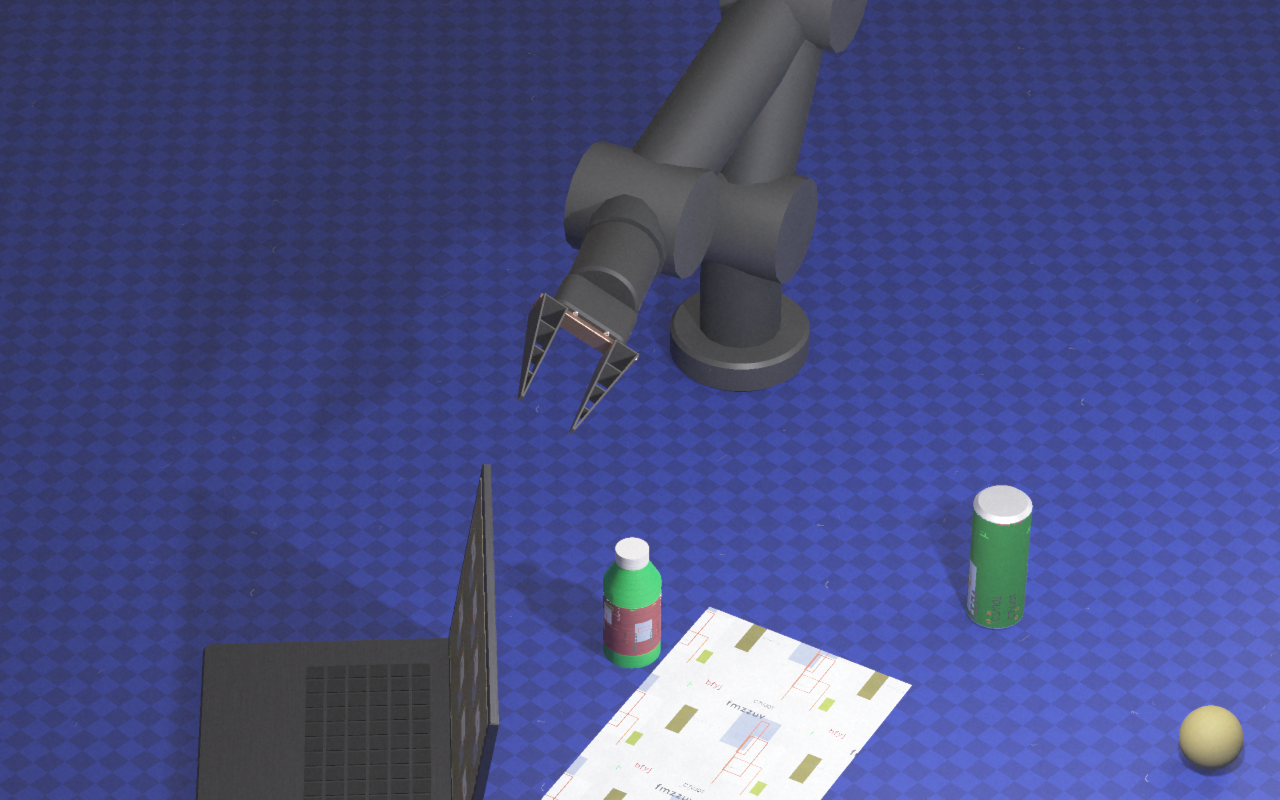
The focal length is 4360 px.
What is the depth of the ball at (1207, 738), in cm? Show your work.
True size ≈ 5.6 cm
Edges: (1179, 738), (1243, 738)
Size in pixels = 1243 - 1179 = 64 px
Distance = focal length * true size / size in pixels = 4360 * 5.6 / 64 = 381.5 cm
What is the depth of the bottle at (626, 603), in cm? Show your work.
True size ≈ 5.1 cm
Edges: (603, 603), (660, 603)
Size in pixels = 660 - 603 = 57 px
Distance = focal length * true size / size in pixels = 4360 * 5.1 / 57 = 390.1 cm
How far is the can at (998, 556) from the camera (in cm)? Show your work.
True size ≈ 5.1 cm
Edges: (970, 555), (1027, 559)
Size in pixels = sqrt((1027 - 970)^2 + (559 - 555)^2) = 57 px
Distance = focal length * true size / size in pixels = 4360 * 5.1 / 57 = 390.1 cm
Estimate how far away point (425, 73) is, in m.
4.70
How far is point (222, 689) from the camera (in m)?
3.91
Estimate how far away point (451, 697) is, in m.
3.88
